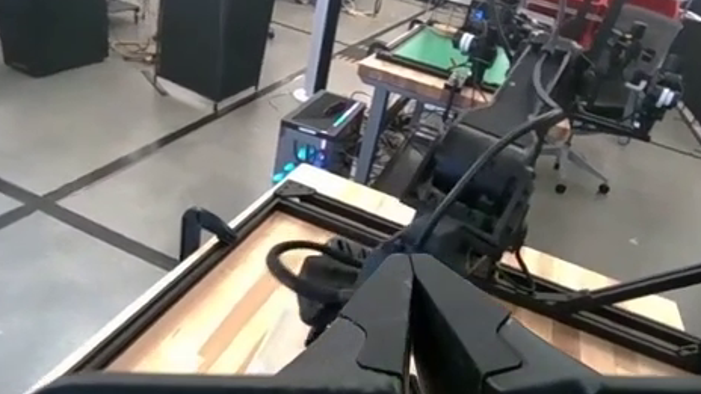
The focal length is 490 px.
Estimate the distance from the camera to pixel (233, 184). Report lengths in centimeters.
Answer:
252 cm.
Need depth of pixel (160, 121) from the camera. Report lengths in centimeters.
Answer:
295 cm.
depth of pixel (52, 160)
Report lengths in centimeters.
Answer:
240 cm.
